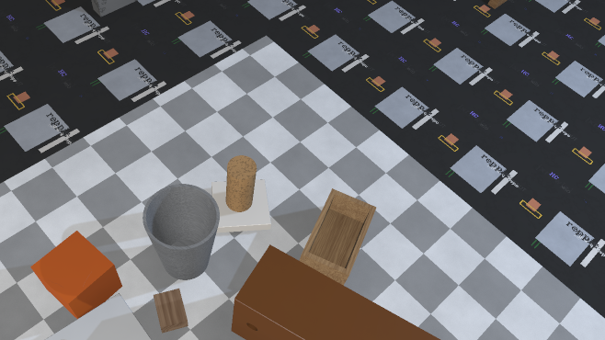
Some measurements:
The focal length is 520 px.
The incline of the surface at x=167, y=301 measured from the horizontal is 0°.
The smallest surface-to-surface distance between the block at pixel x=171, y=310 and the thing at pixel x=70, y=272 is 3.8 cm.
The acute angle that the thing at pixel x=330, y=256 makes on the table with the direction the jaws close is 67°.
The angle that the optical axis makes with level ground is 54°.
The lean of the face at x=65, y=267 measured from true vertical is 90°.
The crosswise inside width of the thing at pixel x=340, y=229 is 4.3 cm.
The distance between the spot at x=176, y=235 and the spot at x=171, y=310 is 8.6 cm.
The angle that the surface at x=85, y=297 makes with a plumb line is 0°.
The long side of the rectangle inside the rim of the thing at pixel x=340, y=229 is 8.2 cm.
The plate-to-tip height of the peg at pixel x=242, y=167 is 6.6 cm.
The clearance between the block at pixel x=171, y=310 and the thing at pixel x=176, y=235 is 1.5 cm.
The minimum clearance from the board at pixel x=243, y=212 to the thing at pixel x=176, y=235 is 1.9 cm.
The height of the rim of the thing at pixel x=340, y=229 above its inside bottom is 3.2 cm.
